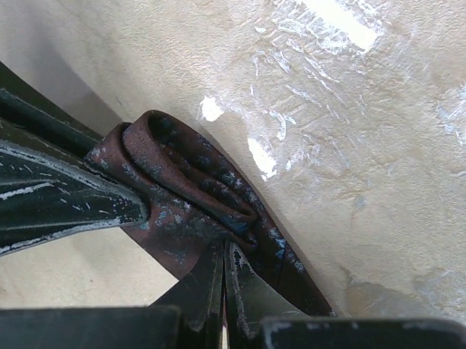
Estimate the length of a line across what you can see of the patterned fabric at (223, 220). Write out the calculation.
Real size ≈ 4.9 cm
Endpoints: (169, 270), (254, 193)
Apparent size = √((254 − 169)² + (270 − 193)²) = 115 px
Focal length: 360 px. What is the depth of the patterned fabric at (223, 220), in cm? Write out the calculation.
Depth = focal length × real size ÷ apparent size = 360 × 4.9 ÷ 115 = 15.3 cm
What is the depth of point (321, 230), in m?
0.14
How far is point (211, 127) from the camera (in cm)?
15.4
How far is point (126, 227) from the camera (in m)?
0.15
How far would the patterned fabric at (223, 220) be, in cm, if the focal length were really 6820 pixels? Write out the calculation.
Depth = focal length × real size ÷ apparent size = 6820 × 4.9 ÷ 115 = 290.6 cm
